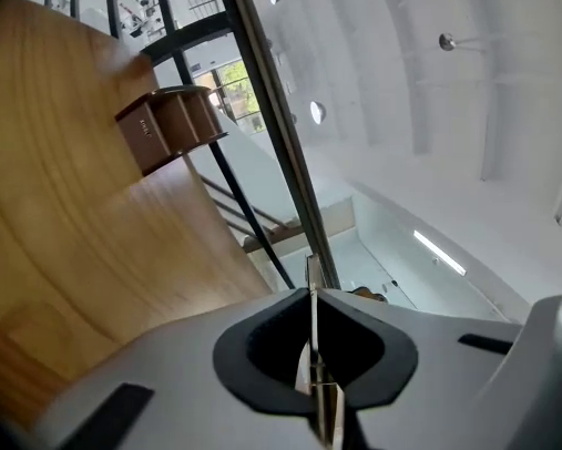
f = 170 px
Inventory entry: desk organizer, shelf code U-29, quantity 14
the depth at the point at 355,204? 11.6 feet.
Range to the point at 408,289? 8.4 feet.
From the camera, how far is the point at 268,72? 1.1 feet.
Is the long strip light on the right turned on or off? The long strip light appears to be turned on, glowing bright white.
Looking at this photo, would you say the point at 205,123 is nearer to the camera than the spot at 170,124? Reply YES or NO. NO.
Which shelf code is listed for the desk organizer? The desk organizer is listed under shelf code U-29.
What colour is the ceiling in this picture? White
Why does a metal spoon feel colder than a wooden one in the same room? Metal conducts heat away from your hand faster than wood does, so it feels colder even at the same temperature.
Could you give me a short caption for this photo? A tilted wrist-camera view of a wooden tabletop with a small brown organizer, beneath a high white ceiling.
